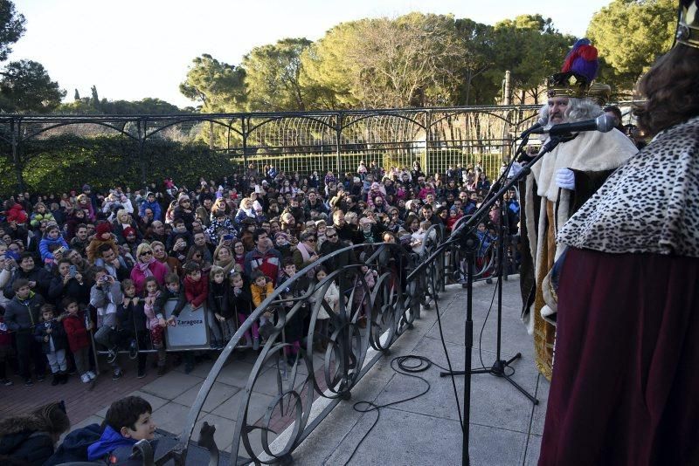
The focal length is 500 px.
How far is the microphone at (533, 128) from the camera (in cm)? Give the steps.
Opposite edges: (520, 139), (547, 116)
True size across the view ≈ 16.7 cm
Size in the image = √((547 − 520)² + (139 − 116)²) = 35 px
Depth = focal length × true size ÷ size in the image = 500 × 16.7 ÷ 35 = 238.6 cm
